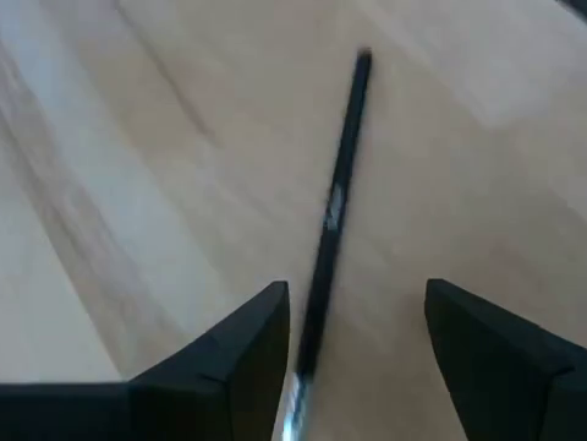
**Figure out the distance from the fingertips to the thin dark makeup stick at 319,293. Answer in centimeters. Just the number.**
1.3

